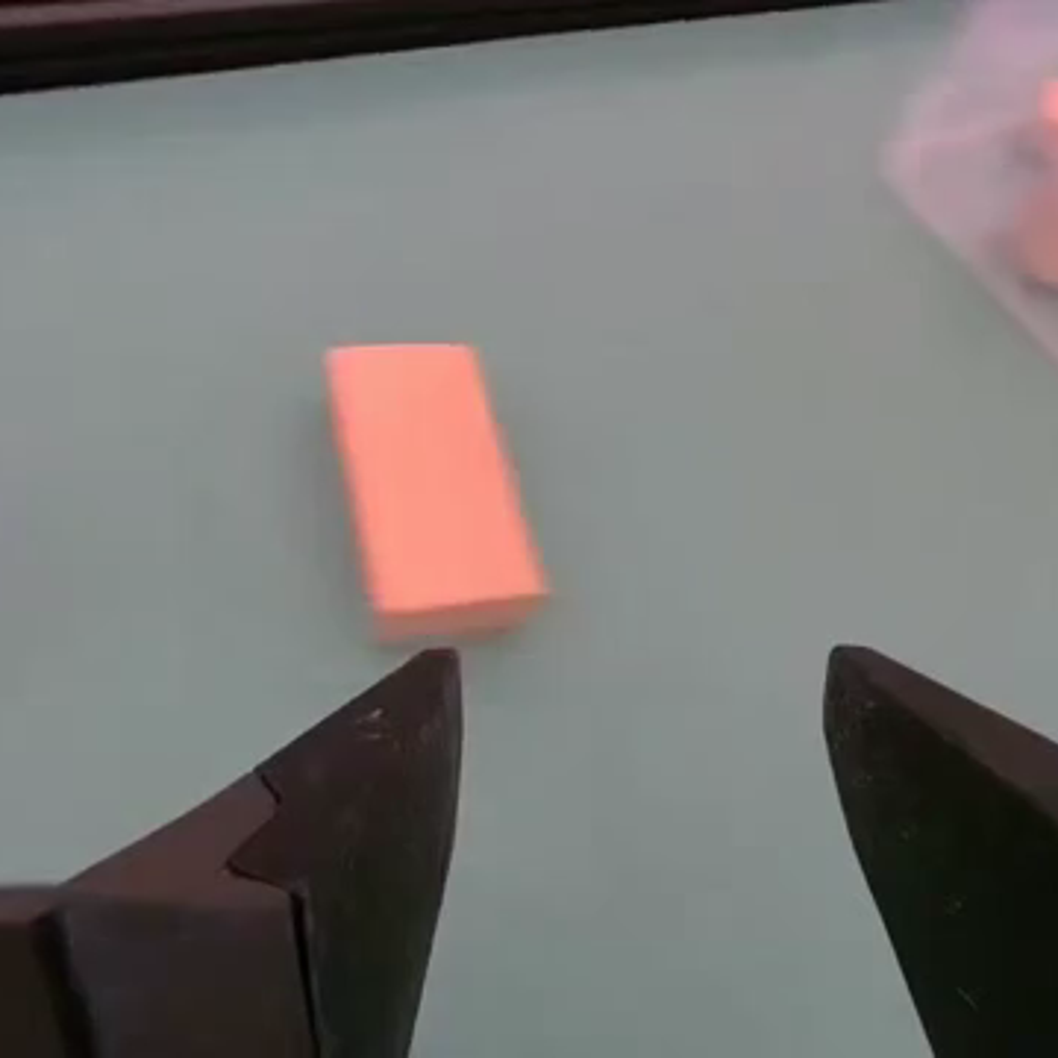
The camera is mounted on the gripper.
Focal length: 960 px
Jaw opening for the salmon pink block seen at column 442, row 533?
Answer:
3.2 centimeters.
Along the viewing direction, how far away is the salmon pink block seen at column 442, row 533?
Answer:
18.3 centimeters.
